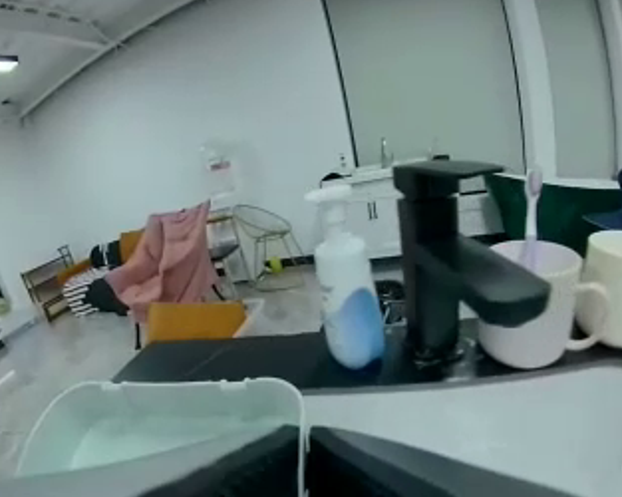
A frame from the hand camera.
The camera is separated from point x=96, y=223 by 3.29 m.
Point x=185, y=130 lies at roughly 2.78 m from the camera.
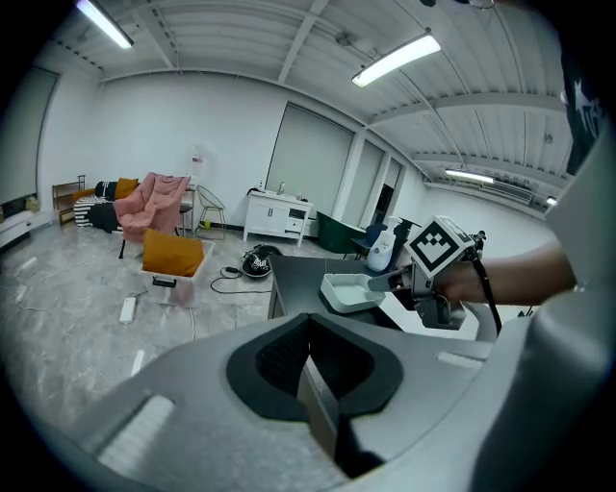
The camera is separated from point x=411, y=159 by 3.05 m.
The tray near x=349, y=292 lies at roughly 0.27 m from the camera.
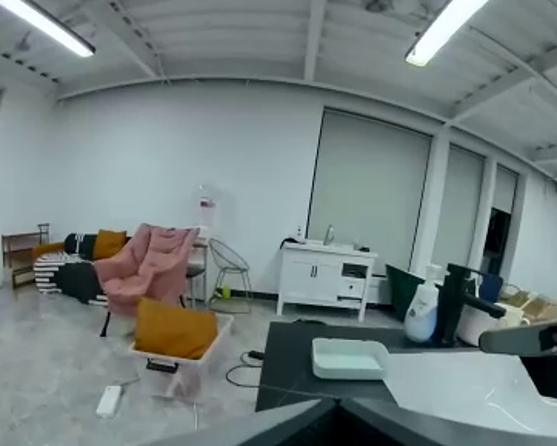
The camera is separated from point x=488, y=214 by 2.69 m.
The tray near x=346, y=357 lies at roughly 0.32 m from the camera.
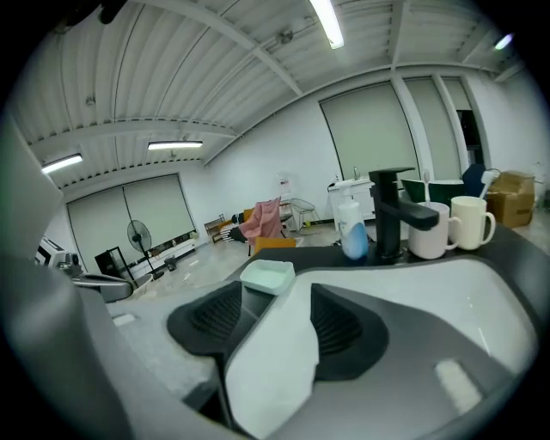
The camera is separated from the tray near x=268, y=276 by 0.30 m.
Point x=158, y=196 lies at roughly 3.10 m from the camera.
